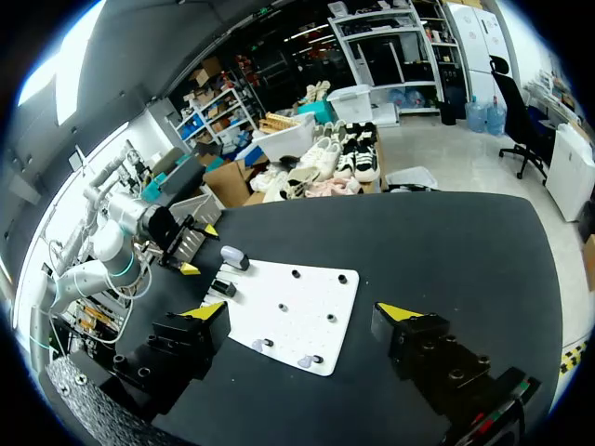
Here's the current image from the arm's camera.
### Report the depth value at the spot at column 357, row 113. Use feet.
roughly 3.7 feet

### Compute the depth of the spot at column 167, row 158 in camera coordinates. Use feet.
roughly 9.3 feet

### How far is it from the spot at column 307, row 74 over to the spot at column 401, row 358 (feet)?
roughly 12.6 feet

